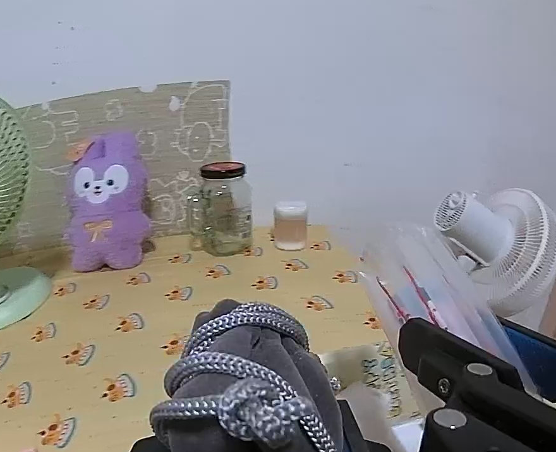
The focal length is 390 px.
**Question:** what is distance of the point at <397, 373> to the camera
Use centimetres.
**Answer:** 25.8 centimetres

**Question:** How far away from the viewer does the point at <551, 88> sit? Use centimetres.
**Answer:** 86.2 centimetres

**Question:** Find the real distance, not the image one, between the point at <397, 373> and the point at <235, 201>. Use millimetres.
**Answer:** 408 millimetres

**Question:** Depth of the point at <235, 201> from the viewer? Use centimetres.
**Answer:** 60.8 centimetres

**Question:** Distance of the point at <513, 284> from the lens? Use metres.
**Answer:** 0.649 metres

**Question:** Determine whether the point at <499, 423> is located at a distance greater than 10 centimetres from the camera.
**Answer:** no

